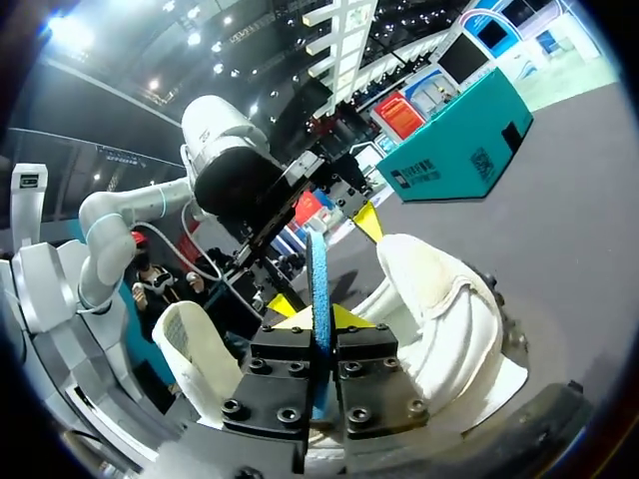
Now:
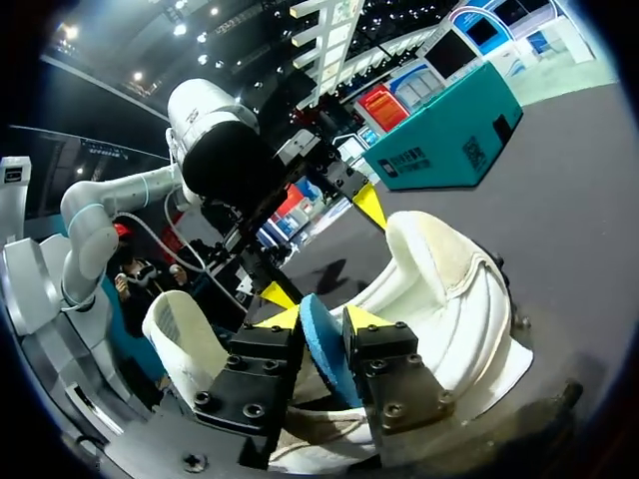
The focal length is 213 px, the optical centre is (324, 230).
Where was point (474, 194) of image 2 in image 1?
[482, 205]
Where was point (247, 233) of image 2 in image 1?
[256, 248]
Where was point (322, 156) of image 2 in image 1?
[326, 177]
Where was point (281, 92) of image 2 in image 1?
[297, 100]
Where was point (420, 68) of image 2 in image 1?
[434, 74]
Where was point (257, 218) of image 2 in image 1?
[267, 233]
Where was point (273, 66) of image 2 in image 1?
[288, 74]
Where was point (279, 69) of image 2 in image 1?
[294, 77]
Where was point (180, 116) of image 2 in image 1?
[193, 134]
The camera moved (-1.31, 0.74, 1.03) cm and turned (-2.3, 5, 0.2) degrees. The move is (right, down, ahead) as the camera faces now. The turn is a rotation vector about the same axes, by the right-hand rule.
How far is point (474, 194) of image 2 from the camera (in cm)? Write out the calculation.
Same point in image 1: (482, 205)
Lens distortion: too large to triangulate
Depth ≈ 25.4 cm
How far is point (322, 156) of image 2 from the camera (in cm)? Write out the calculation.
Same point in image 1: (326, 177)
Lens distortion: small
Corrected for the turn = (326, 177) rotated by (2.3, -5, -0.2) degrees = (307, 168)
Disparity in x = 307 - 322 = -15 px
Pixels from centre = 307 - 324 = -17 px
Depth = (focal length × move right - pixels from centre × move ahead) / disparity = (213 × (-1.31) - (-17) × 1.03) / (-15) = (-279.03 - (-17.51)) / (-15) = -261.52 / (-15) = 17.4 cm
